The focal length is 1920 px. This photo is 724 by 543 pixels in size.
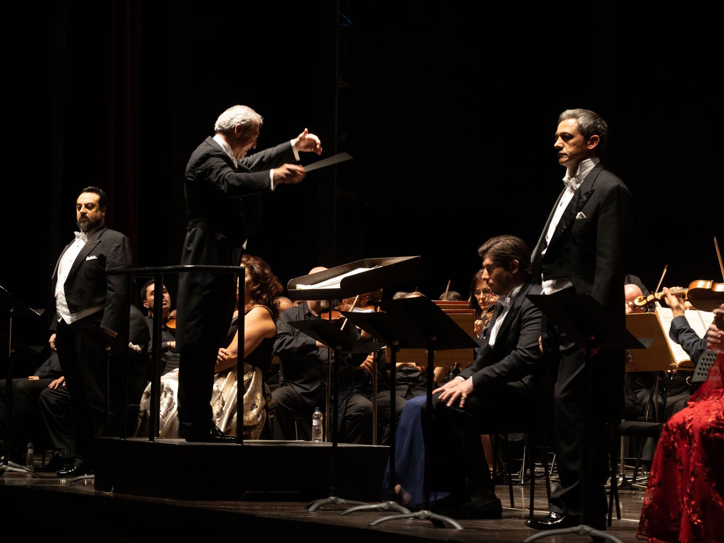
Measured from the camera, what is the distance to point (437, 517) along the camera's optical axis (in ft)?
21.2

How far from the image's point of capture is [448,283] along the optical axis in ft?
48.2

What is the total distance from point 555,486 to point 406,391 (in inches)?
64.0

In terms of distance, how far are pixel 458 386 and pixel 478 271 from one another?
5977 millimetres

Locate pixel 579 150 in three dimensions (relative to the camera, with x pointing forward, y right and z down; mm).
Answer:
(6919, 785, -437)

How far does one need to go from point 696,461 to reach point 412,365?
6253mm

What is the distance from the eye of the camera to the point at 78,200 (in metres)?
10.4

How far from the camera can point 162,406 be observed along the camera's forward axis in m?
9.66

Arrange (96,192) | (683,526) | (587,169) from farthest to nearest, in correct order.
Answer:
(96,192)
(587,169)
(683,526)

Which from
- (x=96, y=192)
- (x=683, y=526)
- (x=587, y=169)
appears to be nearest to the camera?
(x=683, y=526)

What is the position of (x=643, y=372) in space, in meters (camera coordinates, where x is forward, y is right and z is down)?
(12.23, 1.80, 0.64)

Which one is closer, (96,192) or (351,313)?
(351,313)

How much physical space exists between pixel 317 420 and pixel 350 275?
3.88 metres

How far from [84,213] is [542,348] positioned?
4.20m

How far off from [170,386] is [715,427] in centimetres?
444

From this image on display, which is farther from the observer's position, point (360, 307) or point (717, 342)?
point (360, 307)

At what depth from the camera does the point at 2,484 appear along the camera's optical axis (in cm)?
881

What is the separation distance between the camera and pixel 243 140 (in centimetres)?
813

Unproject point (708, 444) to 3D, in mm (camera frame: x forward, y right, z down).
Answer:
(5782, 1045, 521)

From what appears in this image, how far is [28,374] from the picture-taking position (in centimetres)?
1361

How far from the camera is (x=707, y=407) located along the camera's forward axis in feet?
19.8

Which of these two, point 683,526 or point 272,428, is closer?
point 683,526

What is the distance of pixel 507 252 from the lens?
7700 millimetres
